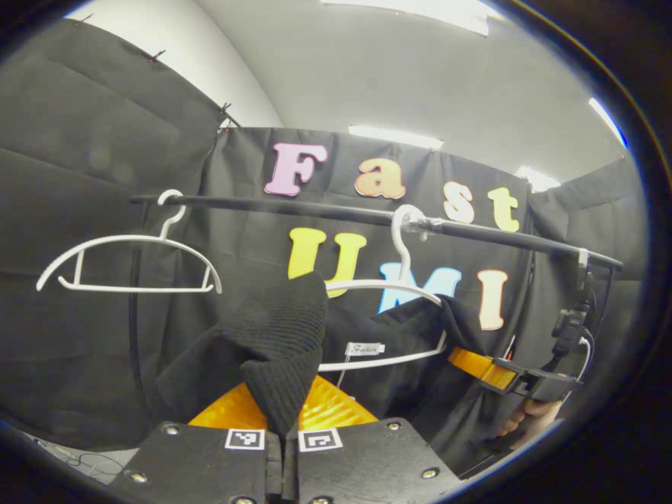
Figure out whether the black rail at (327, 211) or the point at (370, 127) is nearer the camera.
black rail at (327, 211)

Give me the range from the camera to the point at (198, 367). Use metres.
0.14

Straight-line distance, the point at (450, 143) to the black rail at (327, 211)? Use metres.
3.04

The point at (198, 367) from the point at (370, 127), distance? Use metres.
3.29

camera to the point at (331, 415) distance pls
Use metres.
0.09

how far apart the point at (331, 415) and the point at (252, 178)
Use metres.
1.23

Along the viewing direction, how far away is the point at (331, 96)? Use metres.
2.29

